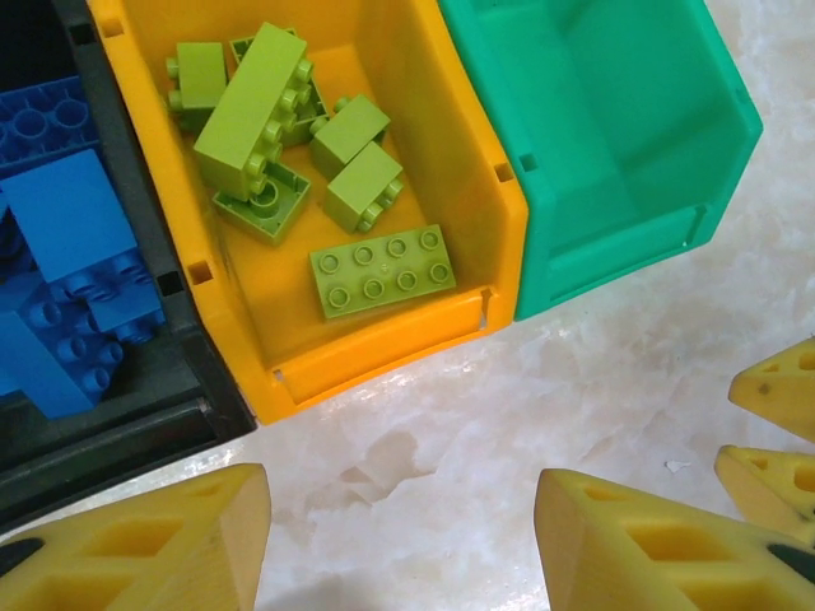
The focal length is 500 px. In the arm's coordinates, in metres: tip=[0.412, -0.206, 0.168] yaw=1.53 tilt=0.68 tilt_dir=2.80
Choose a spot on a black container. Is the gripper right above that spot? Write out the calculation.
Black container: pixel (46, 461)
Spot straight below the gripper: (329, 438)
Gap right in the picture: about -0.104 m
Gap up in the picture: about -0.005 m
Picture right, in the arm's axes = (cos(yaw), sin(yaw)) = (cos(1.53), sin(1.53)) = (0.041, 0.999)
Picture up, in the arm's axes = (-sin(yaw), cos(yaw)) = (-0.999, 0.041)
Move = gap right * picture right + gap up * picture up = -0.104 * (0.041, 0.999) + (-0.005) * (-0.999, 0.041) = (0.001, -0.104) m
Goal = tip + move = (0.412, -0.206) + (0.001, -0.104) = (0.413, -0.310) m
Distance to move = sqrt(0.001^2 + (-0.104)^2) = 0.104 m
Lined up (within 0.02 m)? 0.104 >= 0.02, so no
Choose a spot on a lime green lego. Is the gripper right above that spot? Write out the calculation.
Lime green lego: pixel (395, 267)
Spot straight below the gripper: (329, 438)
Gap right in the picture: about 0.026 m
Gap up in the picture: about 0.078 m
Picture right, in the arm's axes = (cos(yaw), sin(yaw)) = (cos(1.53), sin(1.53)) = (0.041, 0.999)
Picture up, in the arm's axes = (-sin(yaw), cos(yaw)) = (-0.999, 0.041)
Move = gap right * picture right + gap up * picture up = 0.026 * (0.041, 0.999) + 0.078 * (-0.999, 0.041) = (-0.077, 0.029) m
Goal = tip + move = (0.412, -0.206) + (-0.077, 0.029) = (0.335, -0.177) m
Distance to move = sqrt((-0.077)^2 + 0.029^2) = 0.082 m
Lined up (within 0.02 m)? 0.082 >= 0.02, so no
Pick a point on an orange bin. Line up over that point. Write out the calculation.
Orange bin: pixel (389, 51)
Spot straight below the gripper: (329, 438)
Gap right in the picture: about 0.017 m
Gap up in the picture: about 0.173 m
Picture right, in the arm's axes = (cos(yaw), sin(yaw)) = (cos(1.53), sin(1.53)) = (0.041, 0.999)
Picture up, in the arm's axes = (-sin(yaw), cos(yaw)) = (-0.999, 0.041)
Move = gap right * picture right + gap up * picture up = 0.017 * (0.041, 0.999) + 0.173 * (-0.999, 0.041) = (-0.172, 0.024) m
Goal = tip + move = (0.412, -0.206) + (-0.172, 0.024) = (0.240, -0.182) m
Distance to move = sqrt((-0.172)^2 + 0.024^2) = 0.174 m
Lined up before moving (within 0.02 m)? 0.174 >= 0.02, so no
